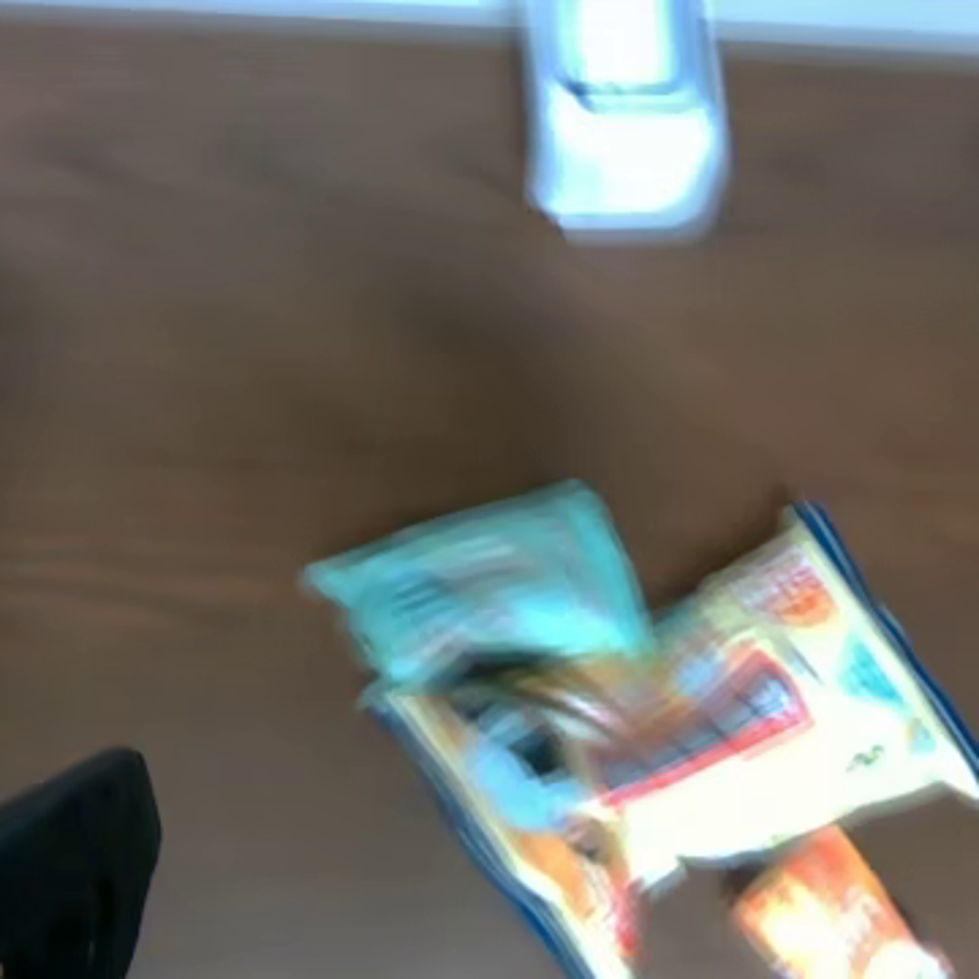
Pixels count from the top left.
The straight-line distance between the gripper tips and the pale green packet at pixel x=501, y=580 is 295 mm.
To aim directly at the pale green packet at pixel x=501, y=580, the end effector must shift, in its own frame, down.
